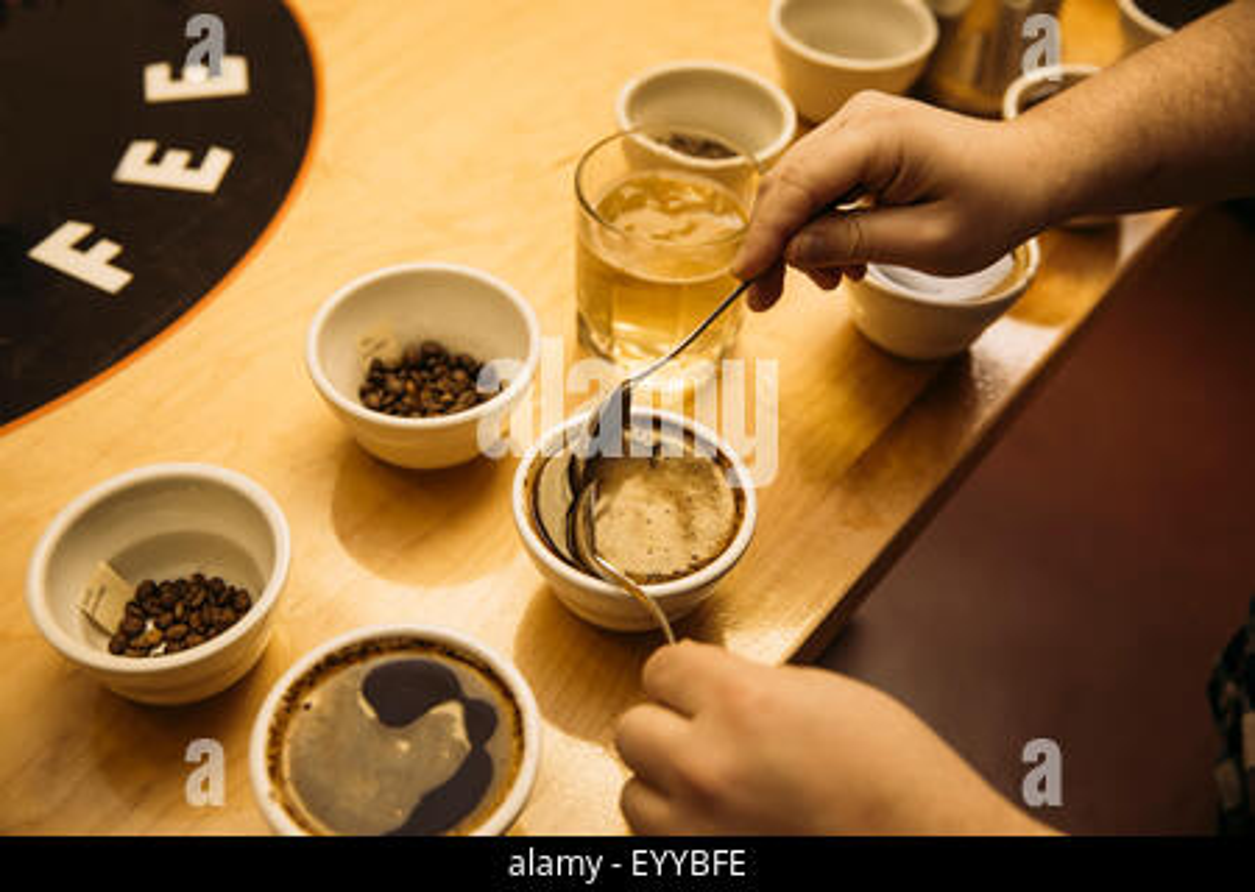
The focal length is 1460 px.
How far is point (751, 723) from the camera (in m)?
0.458
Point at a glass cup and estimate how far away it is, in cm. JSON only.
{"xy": [659, 246], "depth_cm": 55.5}
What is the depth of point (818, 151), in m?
0.535
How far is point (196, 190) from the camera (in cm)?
67.1
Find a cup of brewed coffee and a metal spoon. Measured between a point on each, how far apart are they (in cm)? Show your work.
Cup of brewed coffee: pixel (397, 740), depth ≈ 47.8 cm
Metal spoon: pixel (623, 405), depth ≈ 54.8 cm
Difference across the image ≈ 13.4 cm
Depth difference = 54.8 - 47.8 = 7.0 cm
Distance = √(difference across the image² + depth difference²) = √(13.4² + 7.0²) = 15.1 cm
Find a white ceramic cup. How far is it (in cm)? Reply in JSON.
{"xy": [422, 636], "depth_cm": 49.2}
